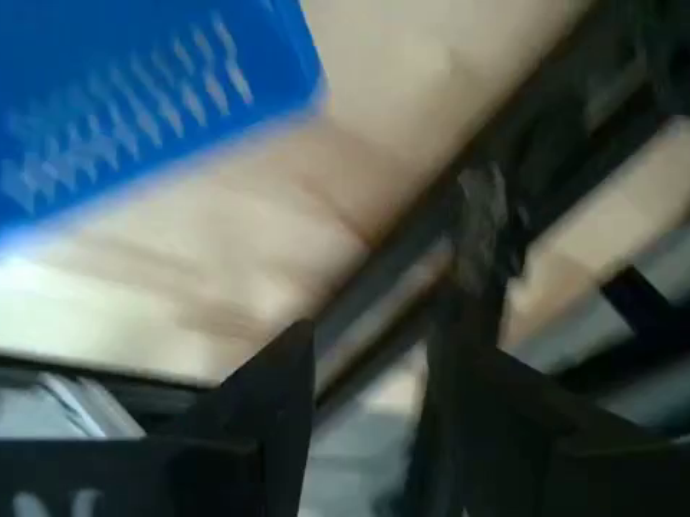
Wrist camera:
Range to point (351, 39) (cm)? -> 15.4cm.
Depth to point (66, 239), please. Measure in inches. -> 7.1in.
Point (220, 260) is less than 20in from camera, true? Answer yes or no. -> Yes.
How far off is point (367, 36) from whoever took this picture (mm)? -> 154mm.
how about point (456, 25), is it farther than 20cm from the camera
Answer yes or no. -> No.
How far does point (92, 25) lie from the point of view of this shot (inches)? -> 5.2in.
